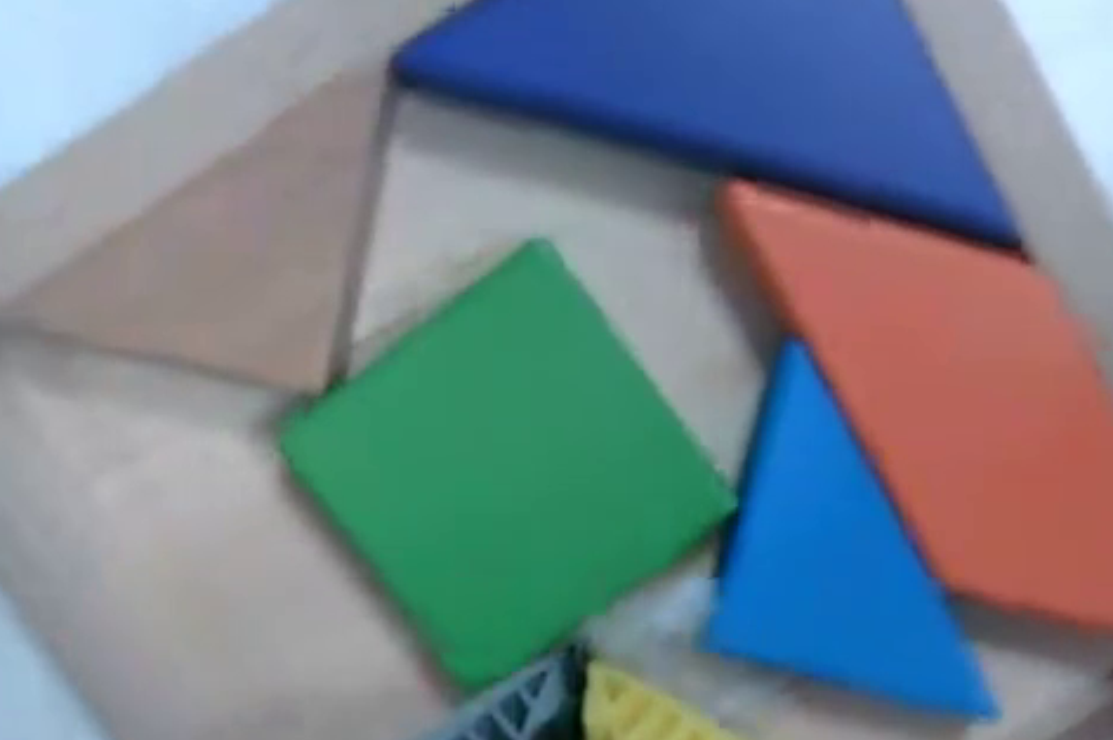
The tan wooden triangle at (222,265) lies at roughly eleven centimetres from the camera.
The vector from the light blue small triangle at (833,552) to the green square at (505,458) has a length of four centimetres.
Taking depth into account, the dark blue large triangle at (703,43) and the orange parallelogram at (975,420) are five centimetres apart.
